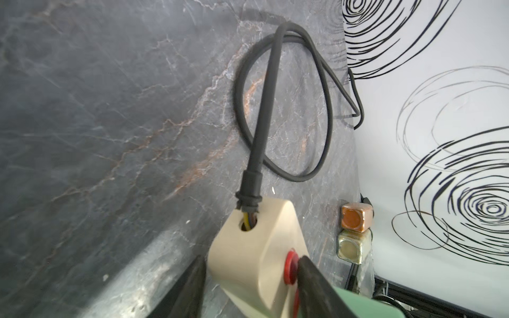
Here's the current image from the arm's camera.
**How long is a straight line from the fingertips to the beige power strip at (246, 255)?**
23 mm

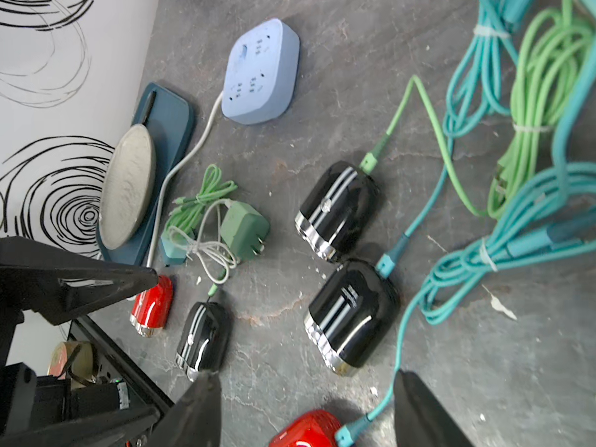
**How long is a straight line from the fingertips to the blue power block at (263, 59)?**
329 mm

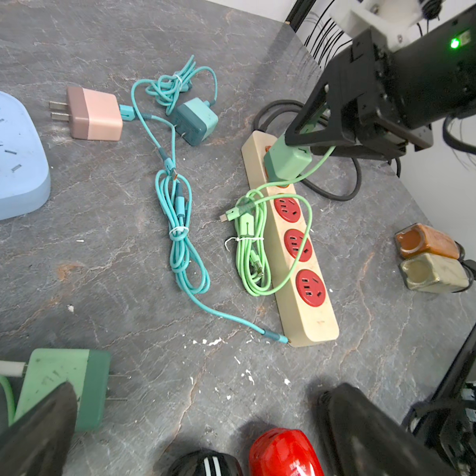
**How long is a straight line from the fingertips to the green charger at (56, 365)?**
110 mm

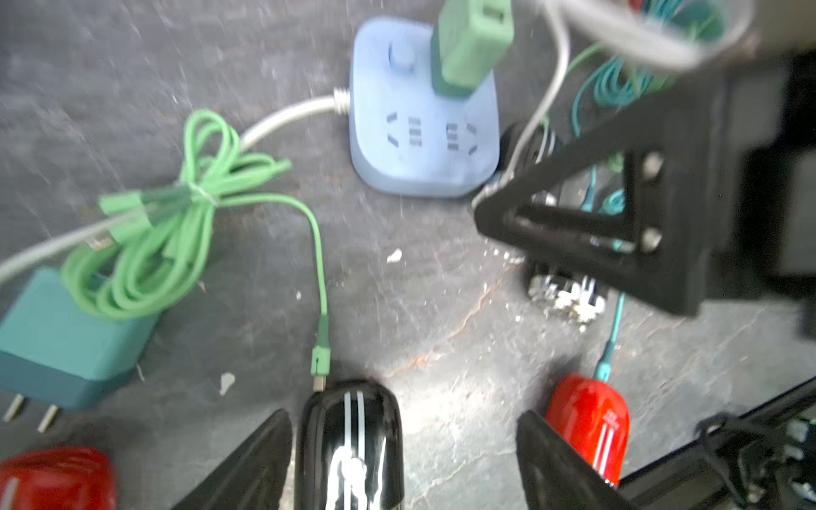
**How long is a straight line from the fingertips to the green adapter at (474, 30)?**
166 mm

